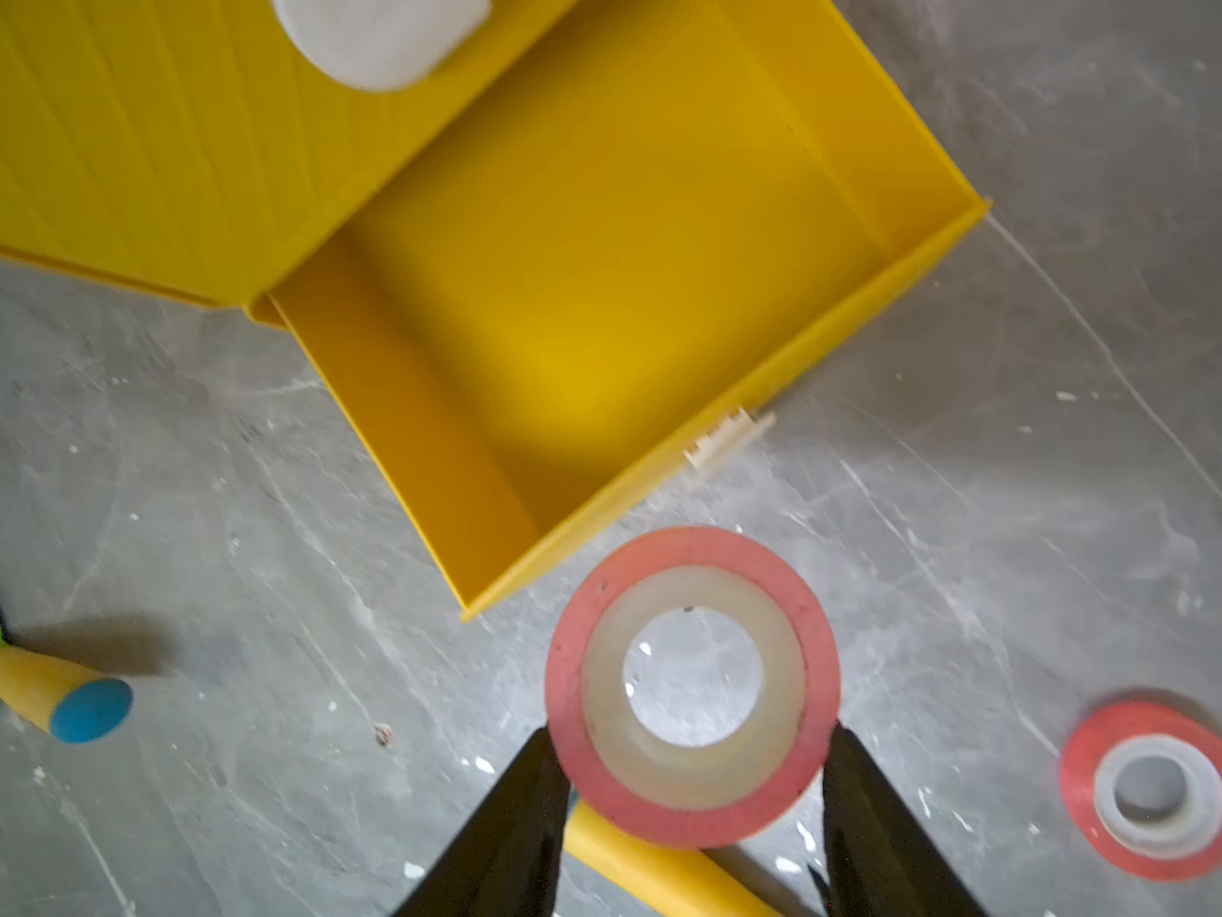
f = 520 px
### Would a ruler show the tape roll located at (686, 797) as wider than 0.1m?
no

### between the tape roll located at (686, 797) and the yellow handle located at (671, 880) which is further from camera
yellow handle

